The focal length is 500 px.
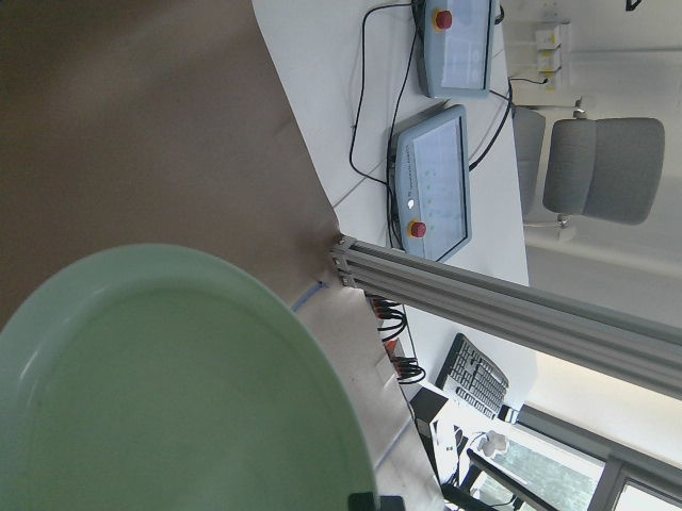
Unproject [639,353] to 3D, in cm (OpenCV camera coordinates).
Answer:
(26.1, 8.4, 43.3)

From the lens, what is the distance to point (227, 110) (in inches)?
19.22

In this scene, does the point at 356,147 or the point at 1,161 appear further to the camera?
the point at 356,147

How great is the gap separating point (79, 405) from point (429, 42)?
79.9cm

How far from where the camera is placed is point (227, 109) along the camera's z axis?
48.8cm

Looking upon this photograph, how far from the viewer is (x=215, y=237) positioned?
1.670ft

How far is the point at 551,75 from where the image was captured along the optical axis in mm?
2260

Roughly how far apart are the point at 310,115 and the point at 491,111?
0.591 metres

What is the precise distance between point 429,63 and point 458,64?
0.350 feet

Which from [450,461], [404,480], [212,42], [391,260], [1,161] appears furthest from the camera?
[450,461]

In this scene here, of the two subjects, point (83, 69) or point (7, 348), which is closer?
point (7, 348)

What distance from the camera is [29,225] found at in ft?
1.236

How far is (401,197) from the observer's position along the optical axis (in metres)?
0.881

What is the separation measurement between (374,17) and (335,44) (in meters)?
0.104

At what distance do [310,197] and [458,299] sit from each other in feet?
0.699

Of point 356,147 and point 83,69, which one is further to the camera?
point 356,147

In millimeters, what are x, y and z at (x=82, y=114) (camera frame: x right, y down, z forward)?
(-204, -113, 389)

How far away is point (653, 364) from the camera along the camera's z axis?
1.401 feet

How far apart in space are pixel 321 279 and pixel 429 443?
579mm

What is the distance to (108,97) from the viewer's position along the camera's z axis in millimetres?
401

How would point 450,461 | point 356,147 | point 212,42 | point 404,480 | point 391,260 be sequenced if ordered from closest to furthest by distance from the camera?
point 212,42, point 391,260, point 356,147, point 404,480, point 450,461

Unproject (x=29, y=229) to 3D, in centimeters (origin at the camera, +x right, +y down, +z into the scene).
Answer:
(-23.8, -2.2, 37.7)

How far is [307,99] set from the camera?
70.5 centimetres
